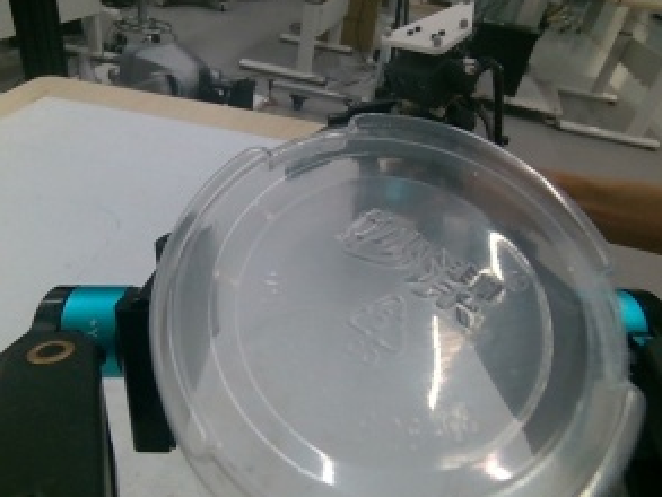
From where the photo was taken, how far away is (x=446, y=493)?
65mm

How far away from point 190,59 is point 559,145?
1952mm

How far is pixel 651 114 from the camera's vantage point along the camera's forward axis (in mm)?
2843

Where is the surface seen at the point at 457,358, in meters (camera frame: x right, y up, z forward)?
(0.018, -0.016, 0.073)

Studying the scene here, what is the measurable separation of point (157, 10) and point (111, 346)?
13.459 feet

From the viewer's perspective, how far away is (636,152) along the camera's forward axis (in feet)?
9.29

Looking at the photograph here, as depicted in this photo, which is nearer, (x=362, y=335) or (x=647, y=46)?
(x=362, y=335)

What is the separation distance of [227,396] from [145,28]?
3173mm

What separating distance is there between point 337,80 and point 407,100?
246.6 centimetres

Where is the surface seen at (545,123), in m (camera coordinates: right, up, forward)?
(1.260, 0.739, 2.991)

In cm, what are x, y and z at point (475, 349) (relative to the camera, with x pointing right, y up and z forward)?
(2.1, -1.5, 7.3)

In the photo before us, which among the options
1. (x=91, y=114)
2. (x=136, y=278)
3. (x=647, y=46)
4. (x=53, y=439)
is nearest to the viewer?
(x=53, y=439)

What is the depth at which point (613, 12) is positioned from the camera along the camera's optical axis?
11.184ft

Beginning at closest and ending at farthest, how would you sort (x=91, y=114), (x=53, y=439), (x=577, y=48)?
(x=53, y=439)
(x=91, y=114)
(x=577, y=48)

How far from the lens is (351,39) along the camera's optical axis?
3.20 m

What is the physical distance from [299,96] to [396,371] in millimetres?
2440

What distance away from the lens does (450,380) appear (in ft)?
0.23

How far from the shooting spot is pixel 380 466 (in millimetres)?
66

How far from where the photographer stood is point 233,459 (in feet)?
0.21

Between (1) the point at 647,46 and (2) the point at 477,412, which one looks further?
(1) the point at 647,46

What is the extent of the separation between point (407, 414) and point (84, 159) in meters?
0.46

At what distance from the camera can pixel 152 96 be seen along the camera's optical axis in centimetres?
65.1

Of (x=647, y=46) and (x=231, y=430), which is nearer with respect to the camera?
(x=231, y=430)
